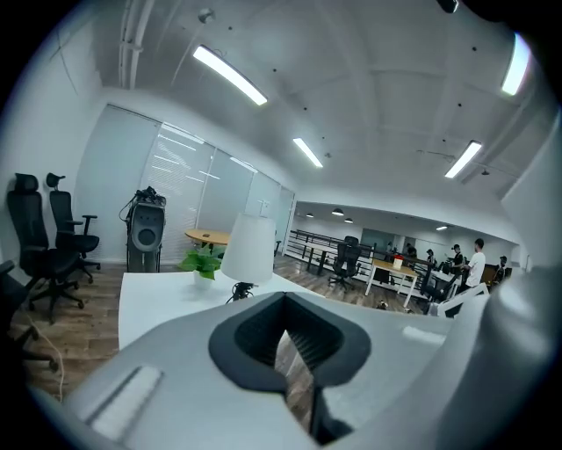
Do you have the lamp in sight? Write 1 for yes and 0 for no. 1
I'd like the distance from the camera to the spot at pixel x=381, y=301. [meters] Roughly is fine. The camera is 1.9 m from the spot at pixel x=381, y=301.
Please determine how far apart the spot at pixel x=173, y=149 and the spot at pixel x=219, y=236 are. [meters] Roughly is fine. About 1.6 m, straight-line.
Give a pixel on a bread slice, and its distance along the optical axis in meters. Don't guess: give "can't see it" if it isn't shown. can't see it
